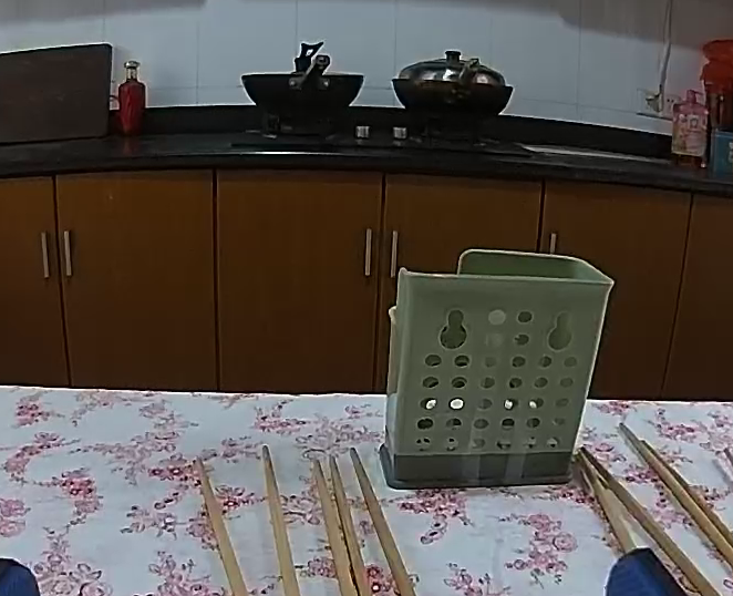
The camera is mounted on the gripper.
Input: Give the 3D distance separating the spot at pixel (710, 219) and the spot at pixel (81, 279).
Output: Best guess: 156cm.
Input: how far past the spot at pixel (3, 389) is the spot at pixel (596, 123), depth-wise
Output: 155cm more distance.
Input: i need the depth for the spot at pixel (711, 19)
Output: About 201cm.
